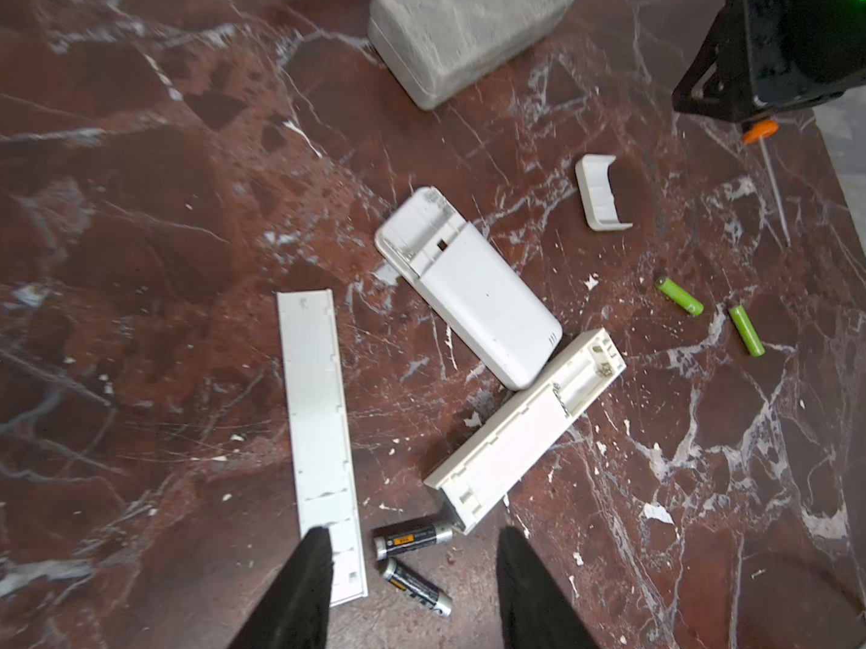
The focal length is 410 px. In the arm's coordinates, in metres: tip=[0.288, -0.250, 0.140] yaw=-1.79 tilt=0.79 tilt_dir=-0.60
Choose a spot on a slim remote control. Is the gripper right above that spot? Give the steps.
Slim remote control: pixel (523, 436)
Going straight down, the gripper lands at: (322, 488)
Offset right in the image: about 0.110 m
Offset up in the image: about 0.023 m
Image right, in the arm's axes = (cos(yaw), sin(yaw)) = (cos(-1.79), sin(-1.79)) = (-0.217, -0.976)
Image up, in the arm's axes = (-sin(yaw), cos(yaw)) = (0.976, -0.217)
Move = offset right * image right + offset up * image up = 0.110 * (-0.217, -0.976) + 0.023 * (0.976, -0.217) = (-0.001, -0.112) m
Target = tip + move = (0.288, -0.250) + (-0.001, -0.112) = (0.287, -0.362) m
Distance to move = sqrt((-0.001)^2 + (-0.112)^2) = 0.112 m
Lined up (within 0.02 m)? 0.112 >= 0.02, so no
